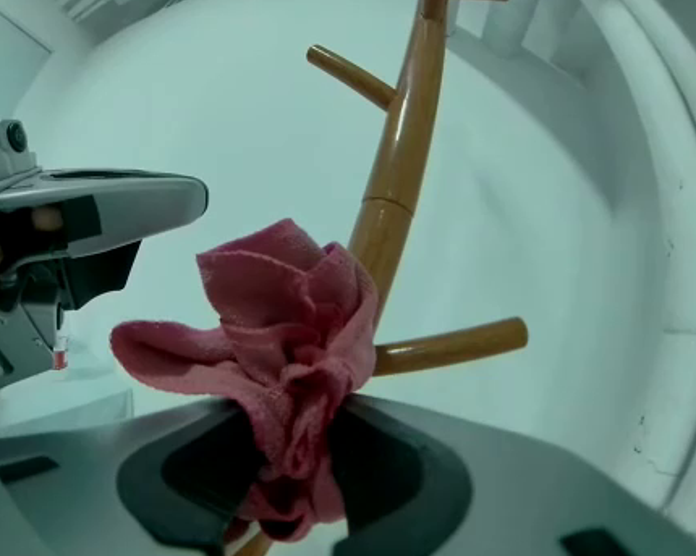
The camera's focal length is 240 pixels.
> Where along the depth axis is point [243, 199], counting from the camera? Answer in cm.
49.0 cm
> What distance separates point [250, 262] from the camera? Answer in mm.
90 mm
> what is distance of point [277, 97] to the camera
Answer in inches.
20.3 in
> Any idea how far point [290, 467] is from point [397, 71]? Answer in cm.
72.4 cm
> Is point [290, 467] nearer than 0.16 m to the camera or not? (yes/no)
yes
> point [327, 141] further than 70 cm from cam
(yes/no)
no
